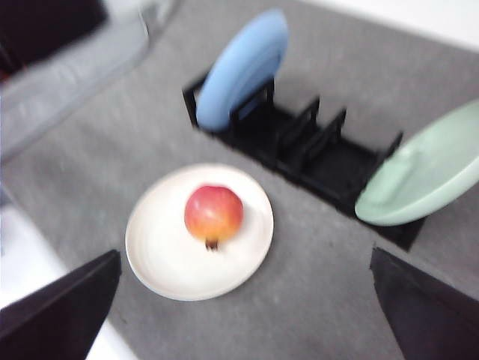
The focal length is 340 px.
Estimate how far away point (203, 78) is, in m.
0.582
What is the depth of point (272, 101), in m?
0.607
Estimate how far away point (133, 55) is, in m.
0.794
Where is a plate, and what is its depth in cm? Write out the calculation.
Location: (161, 262)
Edge pixels: (126, 232), (272, 232)
Size in pixels = 272 - 126 = 146 px
True size ≈ 20.3 cm
Depth = focal length * true size / size in pixels = 340 * 20.3 / 146 = 47.3 cm
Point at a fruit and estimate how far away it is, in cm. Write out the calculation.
Location: (213, 213)
Edge pixels: (190, 195), (237, 233)
Size in pixels = sqrt((237 - 190)^2 + (233 - 195)^2) = 60 px
True size ≈ 8.0 cm
Depth = focal length * true size / size in pixels = 340 * 8.0 / 60 = 45.3 cm
